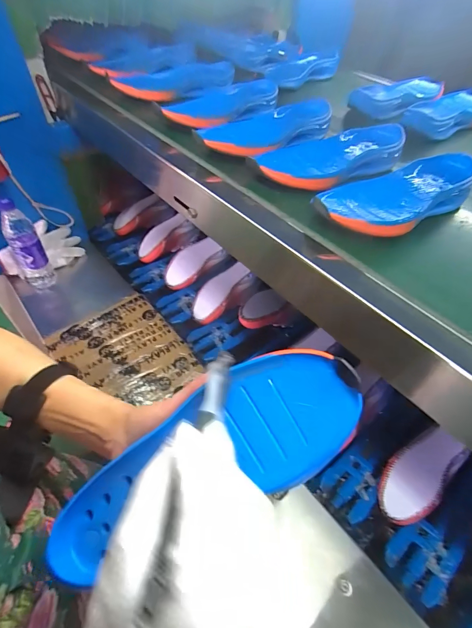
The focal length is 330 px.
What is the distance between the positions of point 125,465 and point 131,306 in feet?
1.867

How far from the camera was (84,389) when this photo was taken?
33.7 centimetres

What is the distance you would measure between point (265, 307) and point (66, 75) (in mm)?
686

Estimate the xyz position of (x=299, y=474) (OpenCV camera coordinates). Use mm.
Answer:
(48, 121, 250)

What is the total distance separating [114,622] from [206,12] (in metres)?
1.187

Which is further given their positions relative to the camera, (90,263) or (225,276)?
(90,263)

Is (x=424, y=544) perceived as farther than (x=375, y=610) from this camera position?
Yes

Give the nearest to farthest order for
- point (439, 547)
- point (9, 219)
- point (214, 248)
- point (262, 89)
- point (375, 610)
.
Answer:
point (375, 610) < point (439, 547) < point (262, 89) < point (9, 219) < point (214, 248)

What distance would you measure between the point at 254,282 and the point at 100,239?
1.698 feet

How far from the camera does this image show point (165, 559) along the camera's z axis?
0.524 feet

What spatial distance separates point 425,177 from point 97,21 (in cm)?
75.7

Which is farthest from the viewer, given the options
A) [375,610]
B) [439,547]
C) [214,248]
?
[214,248]

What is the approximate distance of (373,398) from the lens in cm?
64.7

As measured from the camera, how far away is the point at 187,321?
0.841 metres

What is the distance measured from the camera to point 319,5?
845 millimetres

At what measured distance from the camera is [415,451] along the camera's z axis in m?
0.612

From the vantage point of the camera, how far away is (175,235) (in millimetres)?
987

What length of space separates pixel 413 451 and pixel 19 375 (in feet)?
2.108

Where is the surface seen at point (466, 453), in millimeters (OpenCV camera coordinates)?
(406, 246, 584)

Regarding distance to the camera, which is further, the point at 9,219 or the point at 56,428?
the point at 9,219

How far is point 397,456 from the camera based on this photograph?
602 millimetres

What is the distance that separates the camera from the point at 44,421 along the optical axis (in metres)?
0.327

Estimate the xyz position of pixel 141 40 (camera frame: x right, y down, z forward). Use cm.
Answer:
(-22.0, -63.8, 77.5)
